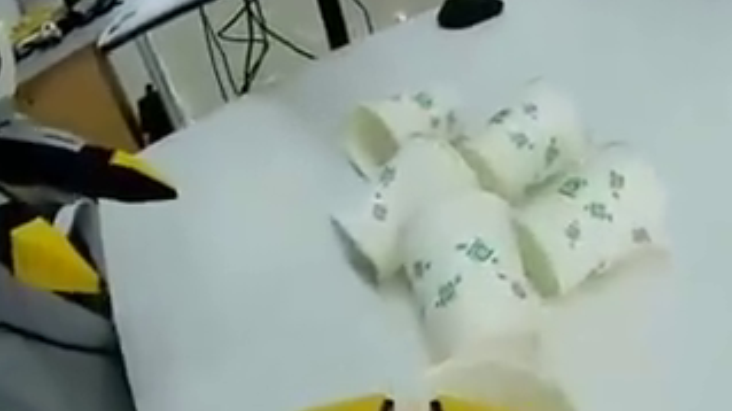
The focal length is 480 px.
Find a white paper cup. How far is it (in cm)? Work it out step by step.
Position in the image: (427, 173)
Edge pixels: (354, 255), (455, 151)
Apparent size = √((455 − 354)² + (255 − 151)²) = 145 px
Actual size ≈ 9.1 cm
Depth = focal length × actual size / apparent size = 480 × 9.1 / 145 = 30.1 cm
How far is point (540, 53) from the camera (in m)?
0.55
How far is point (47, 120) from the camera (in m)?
1.45
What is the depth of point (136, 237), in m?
0.40
